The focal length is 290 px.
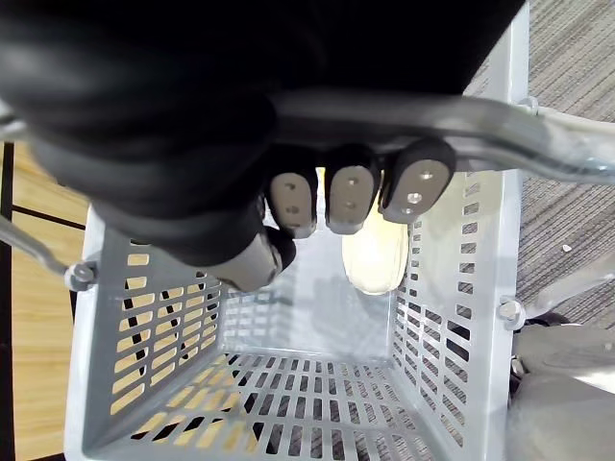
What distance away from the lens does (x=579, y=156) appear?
0.069 m

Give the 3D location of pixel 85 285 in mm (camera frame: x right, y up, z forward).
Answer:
(-128, -26, 173)

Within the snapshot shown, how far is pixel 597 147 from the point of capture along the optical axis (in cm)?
6.8

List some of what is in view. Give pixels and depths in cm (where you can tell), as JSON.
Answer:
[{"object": "pale yellow vegetable", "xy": [374, 254]}, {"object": "basket", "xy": [144, 365], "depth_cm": 23.2}]

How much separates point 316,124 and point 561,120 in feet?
0.190

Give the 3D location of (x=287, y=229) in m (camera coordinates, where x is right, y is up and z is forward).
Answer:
(-0.004, 0.005, 0.104)

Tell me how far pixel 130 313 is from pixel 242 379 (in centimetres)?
15.9

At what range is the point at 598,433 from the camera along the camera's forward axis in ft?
0.440

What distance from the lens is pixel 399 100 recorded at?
2.48 inches

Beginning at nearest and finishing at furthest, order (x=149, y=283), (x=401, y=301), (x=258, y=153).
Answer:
(x=258, y=153), (x=149, y=283), (x=401, y=301)

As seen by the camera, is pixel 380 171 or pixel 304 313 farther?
pixel 304 313

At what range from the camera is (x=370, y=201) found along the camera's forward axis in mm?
85

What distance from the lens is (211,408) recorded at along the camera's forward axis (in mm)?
246

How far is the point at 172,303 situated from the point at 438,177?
248 mm

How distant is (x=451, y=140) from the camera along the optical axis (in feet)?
0.222

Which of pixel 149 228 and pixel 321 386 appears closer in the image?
pixel 149 228

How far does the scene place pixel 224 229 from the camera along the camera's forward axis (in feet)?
0.224

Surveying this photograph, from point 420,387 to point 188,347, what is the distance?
219 millimetres
